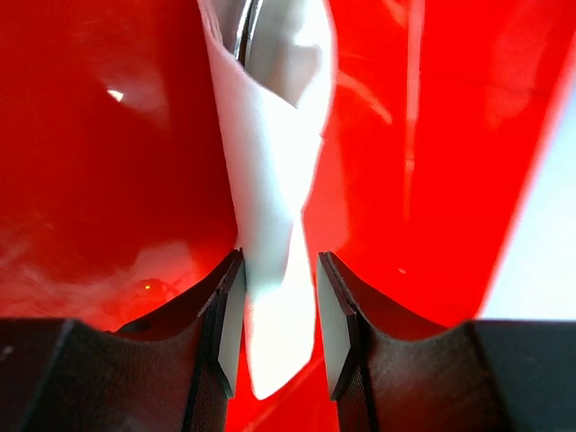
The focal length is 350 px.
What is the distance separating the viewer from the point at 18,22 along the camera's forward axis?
0.09m

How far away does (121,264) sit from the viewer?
0.449 ft

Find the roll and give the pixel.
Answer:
[270,163]

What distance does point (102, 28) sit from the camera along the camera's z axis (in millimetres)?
100

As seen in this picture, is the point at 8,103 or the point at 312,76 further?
the point at 312,76

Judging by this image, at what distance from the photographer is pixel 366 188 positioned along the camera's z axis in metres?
0.23

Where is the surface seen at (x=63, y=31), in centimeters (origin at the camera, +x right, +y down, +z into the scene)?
(-6.1, -5.1, 9.5)

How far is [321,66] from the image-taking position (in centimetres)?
12.7

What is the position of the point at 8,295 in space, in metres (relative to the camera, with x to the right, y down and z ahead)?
(-0.091, 0.025, 0.114)

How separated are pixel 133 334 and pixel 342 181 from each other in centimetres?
16.0

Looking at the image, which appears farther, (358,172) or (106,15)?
(358,172)

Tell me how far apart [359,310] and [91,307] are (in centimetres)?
10.8

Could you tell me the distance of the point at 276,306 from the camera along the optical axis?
0.15 meters

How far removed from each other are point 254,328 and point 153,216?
64mm

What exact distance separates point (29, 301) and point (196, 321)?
0.08m

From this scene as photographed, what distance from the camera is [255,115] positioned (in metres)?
0.11

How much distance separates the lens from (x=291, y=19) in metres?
0.12

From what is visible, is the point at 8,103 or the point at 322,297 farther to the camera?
the point at 322,297
